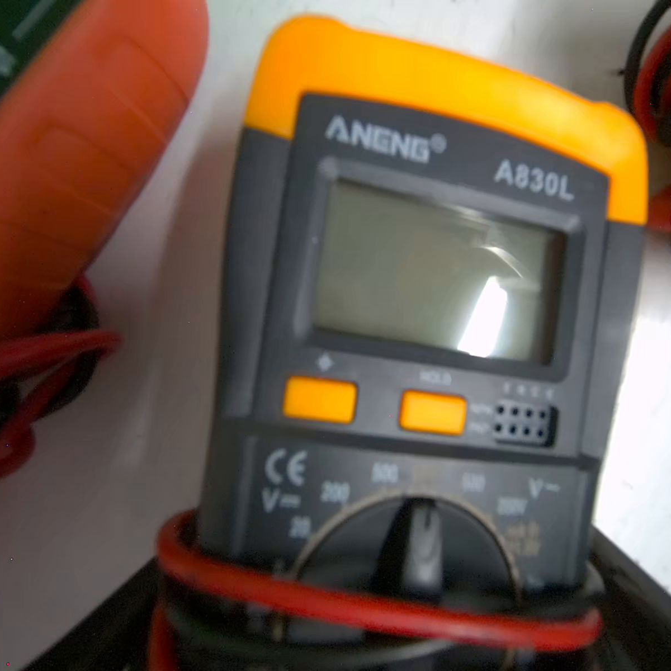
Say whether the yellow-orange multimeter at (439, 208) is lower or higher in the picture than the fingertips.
higher
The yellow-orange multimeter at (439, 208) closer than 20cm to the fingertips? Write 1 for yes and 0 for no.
1
